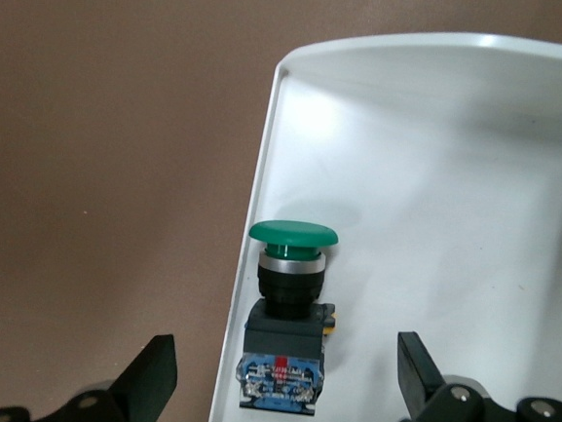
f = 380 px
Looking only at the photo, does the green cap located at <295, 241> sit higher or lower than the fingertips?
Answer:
higher
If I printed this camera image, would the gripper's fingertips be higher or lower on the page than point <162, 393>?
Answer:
higher
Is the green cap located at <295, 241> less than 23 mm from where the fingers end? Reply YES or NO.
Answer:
NO
